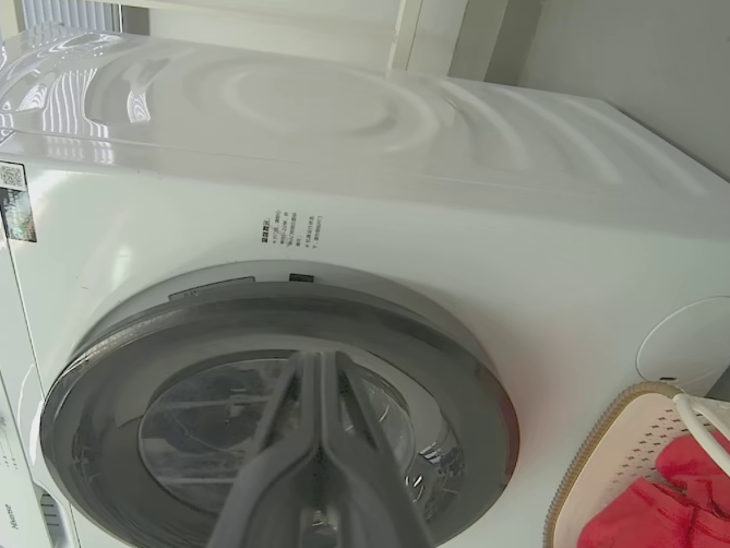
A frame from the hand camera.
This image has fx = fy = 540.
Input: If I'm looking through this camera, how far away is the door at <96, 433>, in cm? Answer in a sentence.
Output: The distance from the camera to the door at <96, 433> is 46.3cm.
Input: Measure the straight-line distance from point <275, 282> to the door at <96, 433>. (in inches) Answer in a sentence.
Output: In the real scene, point <275, 282> and the door at <96, 433> are separated by 8.9in, point to point.
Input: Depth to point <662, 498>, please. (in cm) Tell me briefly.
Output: In this image, the depth of point <662, 498> is roughly 52.0cm.
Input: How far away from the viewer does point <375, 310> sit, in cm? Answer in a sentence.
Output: From where the picture was taken, point <375, 310> is about 43.2cm away.
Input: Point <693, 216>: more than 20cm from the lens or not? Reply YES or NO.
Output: YES.
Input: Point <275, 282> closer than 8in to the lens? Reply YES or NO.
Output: NO.
